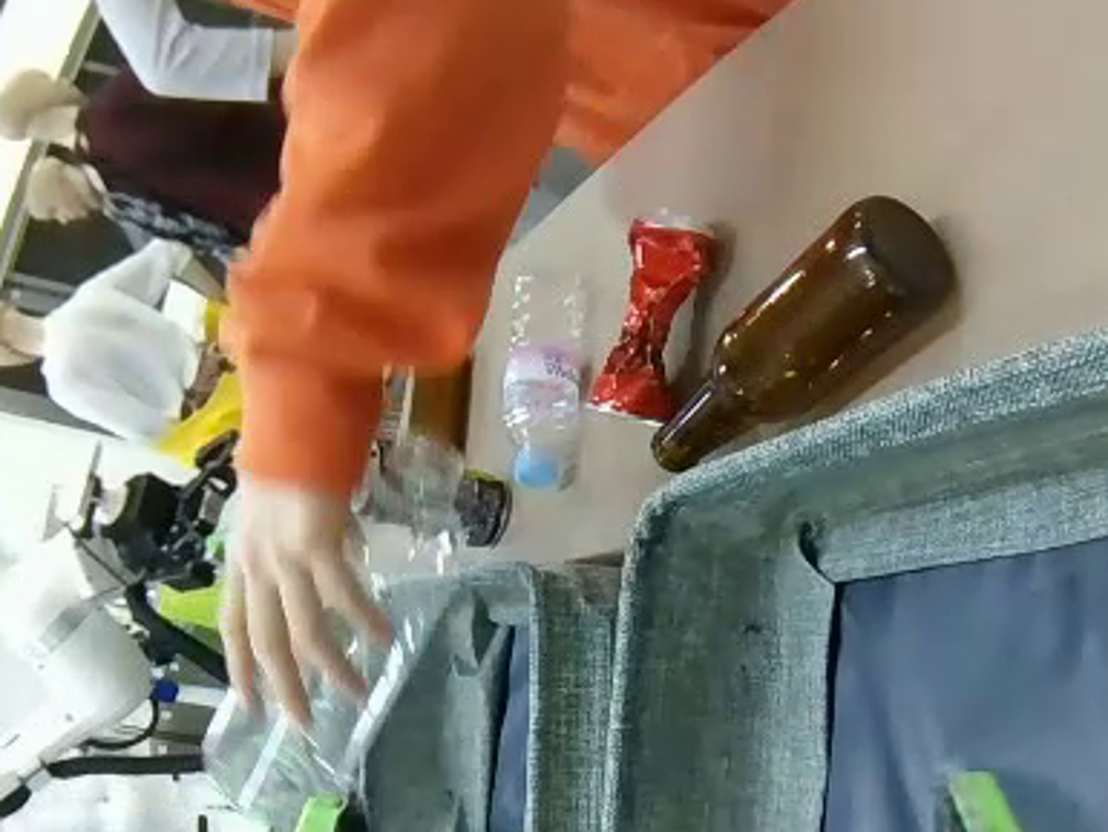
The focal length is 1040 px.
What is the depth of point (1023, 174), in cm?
38.3
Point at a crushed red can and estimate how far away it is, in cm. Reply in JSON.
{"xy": [674, 254], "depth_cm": 58.9}
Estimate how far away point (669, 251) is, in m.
0.590
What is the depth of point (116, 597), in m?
0.891
